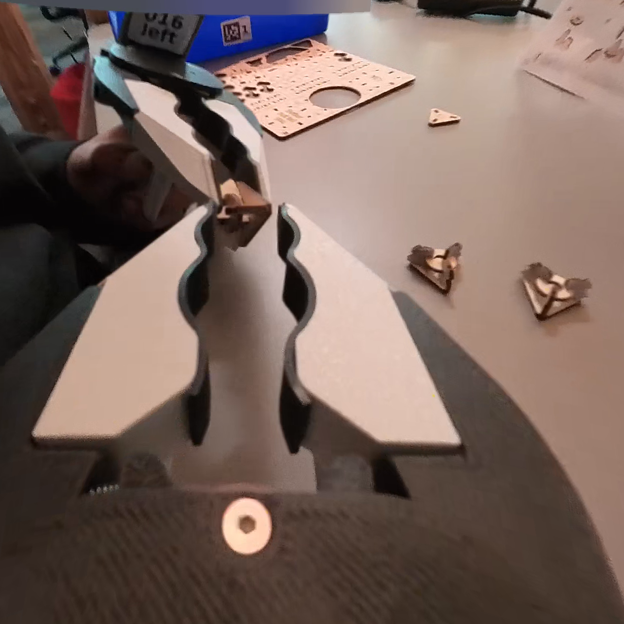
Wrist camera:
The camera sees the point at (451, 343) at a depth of 9cm.
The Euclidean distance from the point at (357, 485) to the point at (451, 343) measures 4cm.
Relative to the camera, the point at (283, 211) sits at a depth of 13cm.
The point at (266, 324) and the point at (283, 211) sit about 13cm from each other.
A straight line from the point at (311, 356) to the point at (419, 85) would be 44cm long.
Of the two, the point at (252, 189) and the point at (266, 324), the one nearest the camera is the point at (252, 189).
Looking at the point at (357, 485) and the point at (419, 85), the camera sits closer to the point at (357, 485).
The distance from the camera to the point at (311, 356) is 8cm.
